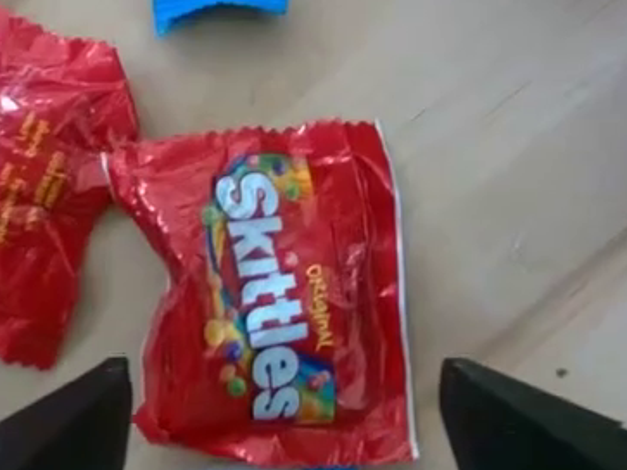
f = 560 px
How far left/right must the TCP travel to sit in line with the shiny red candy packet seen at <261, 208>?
left: 0.5 centimetres
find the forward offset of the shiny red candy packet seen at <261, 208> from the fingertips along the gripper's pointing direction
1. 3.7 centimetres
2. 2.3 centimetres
2.
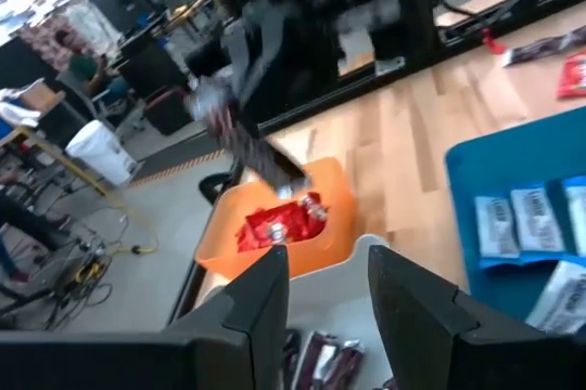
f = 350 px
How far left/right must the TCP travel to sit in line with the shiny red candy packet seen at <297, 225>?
left: 1.0 centimetres
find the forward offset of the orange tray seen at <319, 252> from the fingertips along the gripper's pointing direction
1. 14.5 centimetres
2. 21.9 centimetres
2.
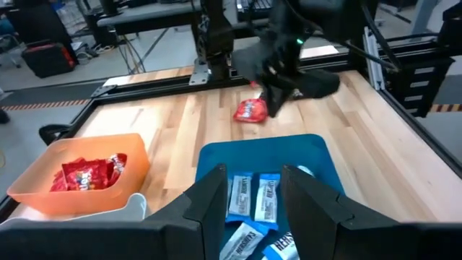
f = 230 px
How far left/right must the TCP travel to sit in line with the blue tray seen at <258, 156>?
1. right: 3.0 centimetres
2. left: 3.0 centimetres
1.
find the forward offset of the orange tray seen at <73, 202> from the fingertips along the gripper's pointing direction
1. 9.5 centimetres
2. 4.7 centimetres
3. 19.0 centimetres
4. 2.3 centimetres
3.
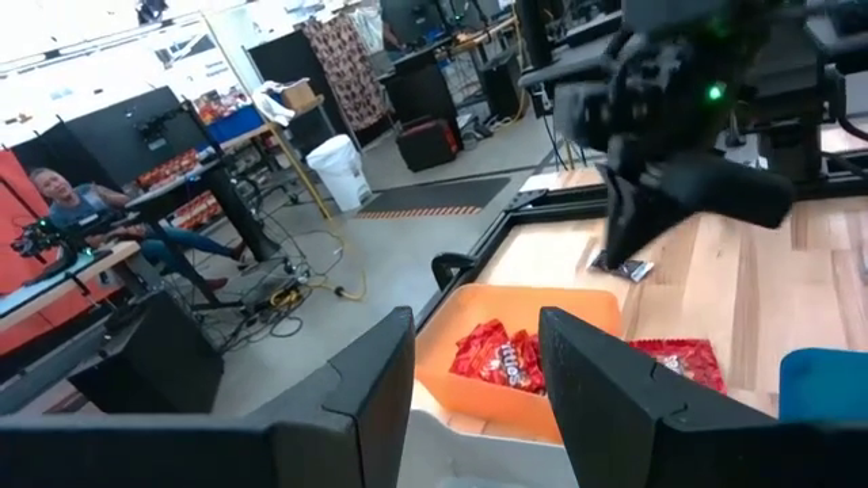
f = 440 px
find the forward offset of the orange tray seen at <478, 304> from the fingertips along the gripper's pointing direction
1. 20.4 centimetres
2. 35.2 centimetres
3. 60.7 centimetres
2.
